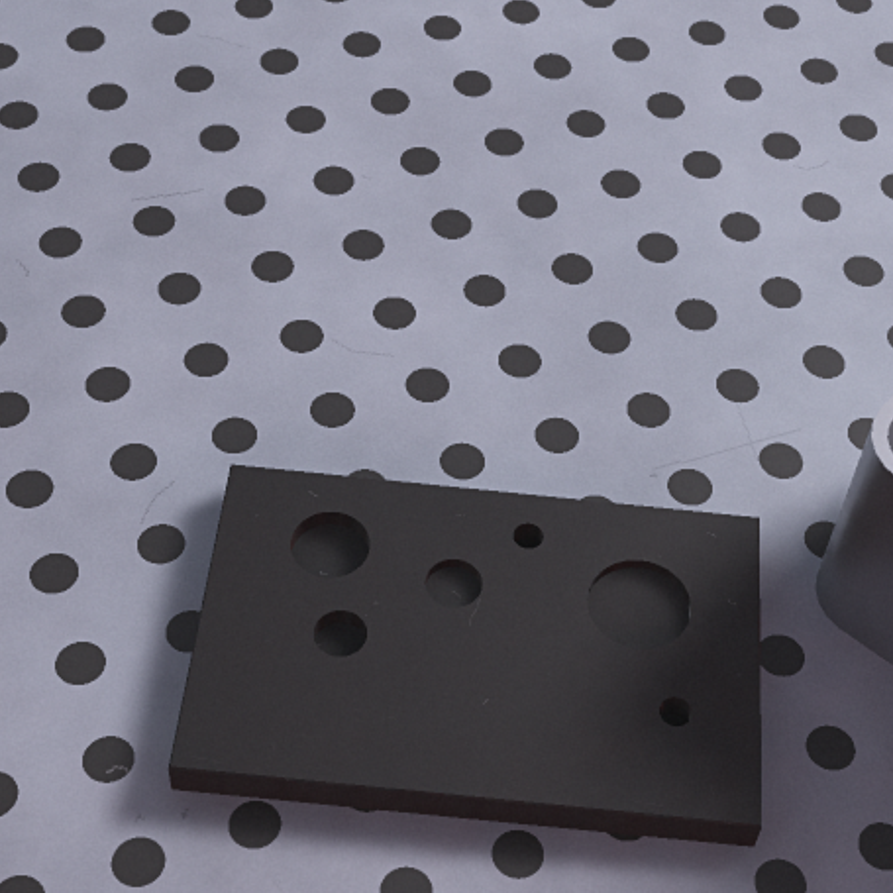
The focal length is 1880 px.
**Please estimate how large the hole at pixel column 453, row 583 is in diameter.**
1.5cm

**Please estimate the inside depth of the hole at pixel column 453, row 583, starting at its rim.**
0.4cm

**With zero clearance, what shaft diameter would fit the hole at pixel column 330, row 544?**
2.1cm

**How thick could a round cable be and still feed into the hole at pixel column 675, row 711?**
0.8cm

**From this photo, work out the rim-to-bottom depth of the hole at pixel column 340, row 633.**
0.6cm

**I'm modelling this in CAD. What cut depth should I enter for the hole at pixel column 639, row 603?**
0.4cm

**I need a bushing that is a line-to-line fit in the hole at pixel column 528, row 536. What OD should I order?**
0.8cm

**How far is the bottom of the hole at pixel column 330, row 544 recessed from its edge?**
0.6cm

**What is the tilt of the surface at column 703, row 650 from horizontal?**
0°

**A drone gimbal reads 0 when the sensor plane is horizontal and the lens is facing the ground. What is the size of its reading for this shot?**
37°

